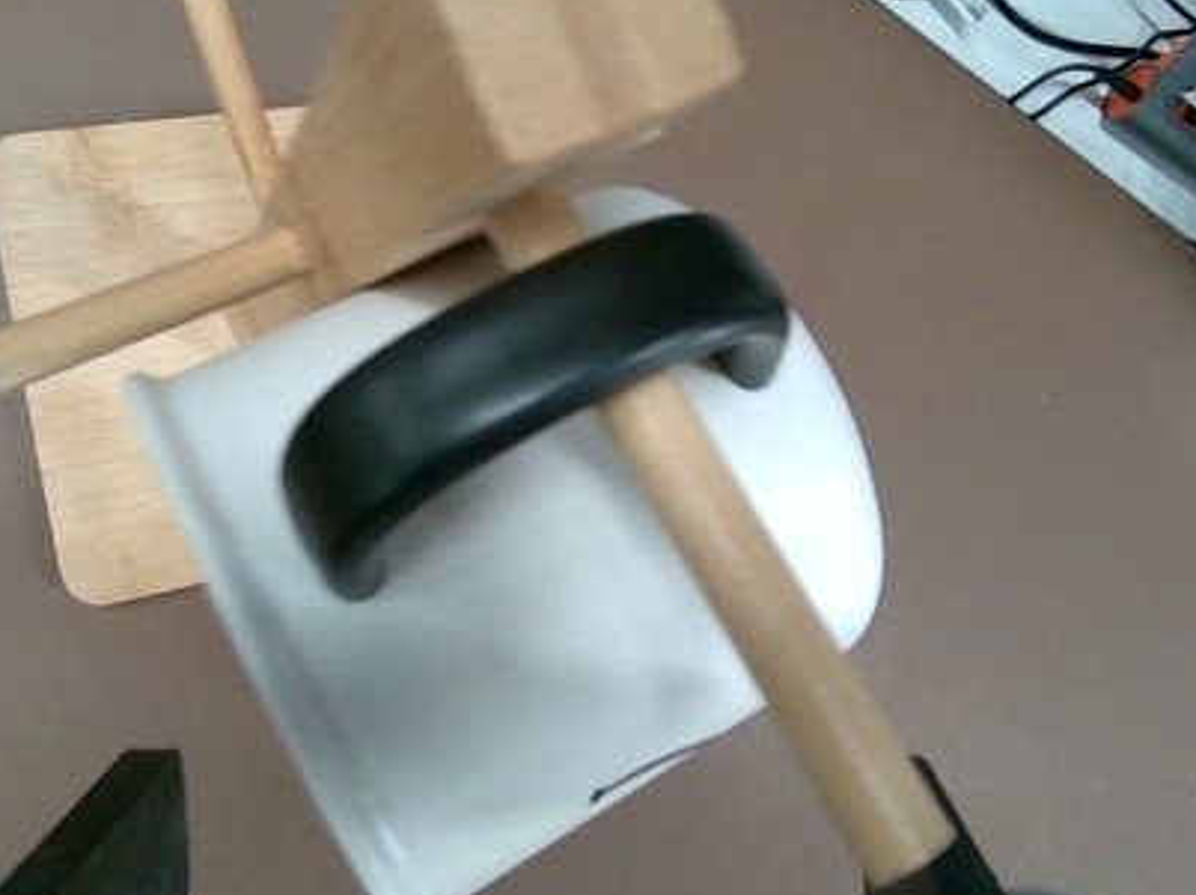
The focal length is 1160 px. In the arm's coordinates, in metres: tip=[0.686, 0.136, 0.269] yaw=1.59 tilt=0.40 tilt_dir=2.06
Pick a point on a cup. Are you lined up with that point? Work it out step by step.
Cup: at (531, 608)
Going straight down, the gripper lands at: (526, 816)
Offset right in the image: about -0.005 m
Offset up in the image: about 0.032 m
Image right, in the arm's axes = (cos(yaw), sin(yaw)) = (cos(1.59), sin(1.59)) = (-0.019, 1.000)
Image up, in the arm's axes = (-sin(yaw), cos(yaw)) = (-1.000, -0.019)
Move = offset right * image right + offset up * image up = -0.005 * (-0.019, 1.000) + 0.032 * (-1.000, -0.019) = (-0.032, -0.006) m
Goal = tip + move = (0.686, 0.136) + (-0.032, -0.006) = (0.654, 0.130) m
Length of the move = sqrt((-0.032)^2 + (-0.006)^2) = 0.033 m
Lined up (within 0.02 m)? 0.033 >= 0.02, so no
